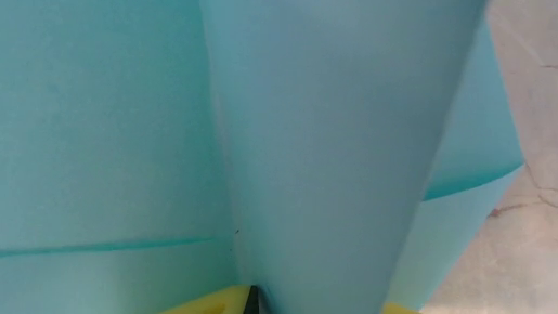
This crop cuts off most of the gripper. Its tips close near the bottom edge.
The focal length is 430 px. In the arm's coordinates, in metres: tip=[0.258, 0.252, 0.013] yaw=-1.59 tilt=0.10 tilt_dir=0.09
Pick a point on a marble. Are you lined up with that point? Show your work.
Marble: pixel (542, 280)
Spot straight below the gripper: (287, 307)
Error right in the image ≈ 0.056 m
Error up in the image ≈ 0.004 m
Image right, in the arm's axes = (cos(yaw), sin(yaw)) = (cos(-1.59), sin(-1.59)) = (-0.019, -1.000)
Image up, in the arm's axes = (-sin(yaw), cos(yaw)) = (1.000, -0.019)
Move = error right × image right + error up × image up = 0.056 × (-0.019, -1.000) + 0.004 × (1.000, -0.019) = (0.003, -0.056) m
Goal = tip + move = (0.258, 0.252) + (0.003, -0.056) = (0.261, 0.196) m
Distance to move = √(0.003² + (-0.056)²) = 0.056 m
Lined up (within 0.02 m)? 0.056 ≥ 0.02, so no
